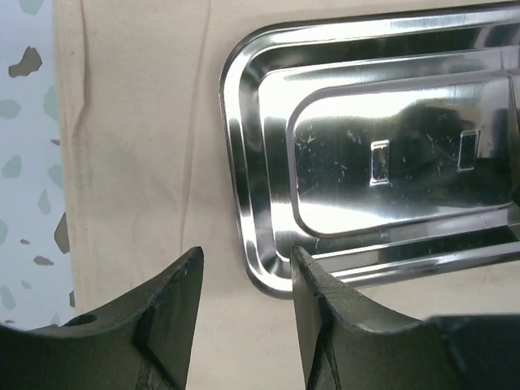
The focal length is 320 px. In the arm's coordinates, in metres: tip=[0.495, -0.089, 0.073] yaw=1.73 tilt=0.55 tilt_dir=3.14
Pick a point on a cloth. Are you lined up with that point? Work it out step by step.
Cloth: at (140, 64)
Spot straight below the gripper: (242, 212)
Gap right in the image ≈ -0.053 m
Gap up in the image ≈ 0.085 m
Image right, in the arm's axes = (cos(yaw), sin(yaw)) = (cos(1.73), sin(1.73)) = (-0.159, 0.987)
Image up, in the arm's axes = (-sin(yaw), cos(yaw)) = (-0.987, -0.159)
Move = gap right * image right + gap up * image up = -0.053 * (-0.159, 0.987) + 0.085 * (-0.987, -0.159) = (-0.075, -0.066) m
Target = tip + move = (0.495, -0.089) + (-0.075, -0.066) = (0.420, -0.155) m
Distance to move = sqrt((-0.075)^2 + (-0.066)^2) = 0.100 m
Lined up (within 0.02 m)? 0.100 >= 0.02, so no
